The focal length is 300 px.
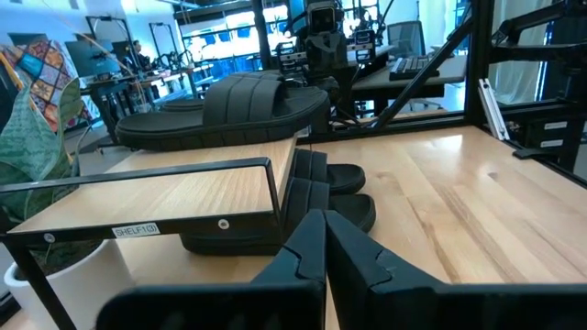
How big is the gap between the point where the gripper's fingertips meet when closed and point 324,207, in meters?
0.260

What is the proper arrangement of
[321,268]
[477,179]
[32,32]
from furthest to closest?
[32,32]
[477,179]
[321,268]

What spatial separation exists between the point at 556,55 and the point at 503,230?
0.543m

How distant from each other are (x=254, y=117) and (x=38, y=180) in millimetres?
198

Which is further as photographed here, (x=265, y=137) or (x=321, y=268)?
(x=265, y=137)

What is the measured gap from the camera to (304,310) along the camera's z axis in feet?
0.115

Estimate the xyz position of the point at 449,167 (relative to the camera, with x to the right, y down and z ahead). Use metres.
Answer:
(0.265, -0.002, 0.510)

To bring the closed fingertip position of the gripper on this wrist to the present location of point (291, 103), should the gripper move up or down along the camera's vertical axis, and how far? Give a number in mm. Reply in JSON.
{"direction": "up", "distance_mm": 92}

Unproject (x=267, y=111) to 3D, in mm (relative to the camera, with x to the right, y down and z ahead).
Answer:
(-27, -54, 281)

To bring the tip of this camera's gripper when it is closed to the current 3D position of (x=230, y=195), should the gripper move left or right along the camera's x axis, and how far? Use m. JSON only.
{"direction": "left", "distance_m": 0.054}

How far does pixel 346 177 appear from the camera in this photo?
0.471 m

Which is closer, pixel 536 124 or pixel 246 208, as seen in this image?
pixel 246 208

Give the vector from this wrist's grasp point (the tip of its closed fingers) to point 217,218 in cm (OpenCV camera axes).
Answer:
(-5.8, 1.2, 7.2)

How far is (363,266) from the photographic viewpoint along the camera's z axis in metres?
0.065

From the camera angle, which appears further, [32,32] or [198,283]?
[32,32]

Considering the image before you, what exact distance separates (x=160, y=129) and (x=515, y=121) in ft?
2.395

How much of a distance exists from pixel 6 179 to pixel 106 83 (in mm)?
3790

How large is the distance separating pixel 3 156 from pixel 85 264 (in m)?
0.128

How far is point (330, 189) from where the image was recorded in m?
0.453

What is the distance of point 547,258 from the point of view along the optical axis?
298mm

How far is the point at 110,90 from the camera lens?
3.426m

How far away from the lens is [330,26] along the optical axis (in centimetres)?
54.7

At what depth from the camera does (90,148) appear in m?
3.472

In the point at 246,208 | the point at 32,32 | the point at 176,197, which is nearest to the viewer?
the point at 246,208

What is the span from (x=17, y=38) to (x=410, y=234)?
5.012 m

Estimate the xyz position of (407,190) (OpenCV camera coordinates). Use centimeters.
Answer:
(17.5, 3.4, 46.6)

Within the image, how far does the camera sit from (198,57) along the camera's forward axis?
3.953 m
